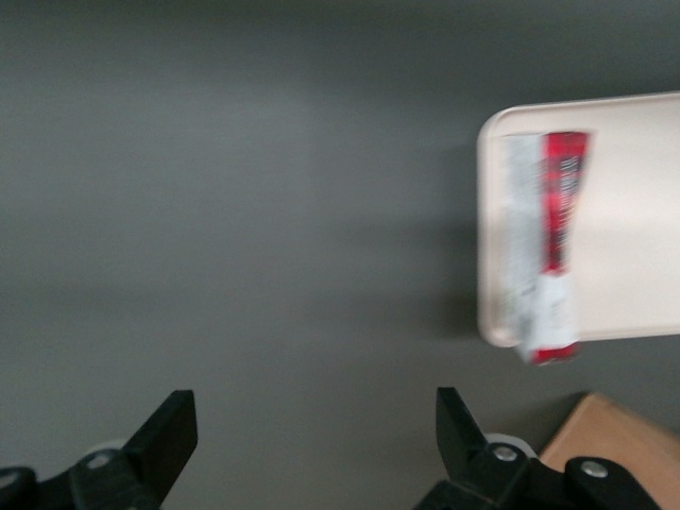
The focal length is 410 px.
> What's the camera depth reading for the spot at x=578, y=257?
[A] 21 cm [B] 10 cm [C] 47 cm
C
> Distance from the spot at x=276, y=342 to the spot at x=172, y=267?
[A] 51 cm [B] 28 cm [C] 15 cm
C
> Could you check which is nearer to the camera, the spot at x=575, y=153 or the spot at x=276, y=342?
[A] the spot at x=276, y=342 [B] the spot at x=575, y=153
B
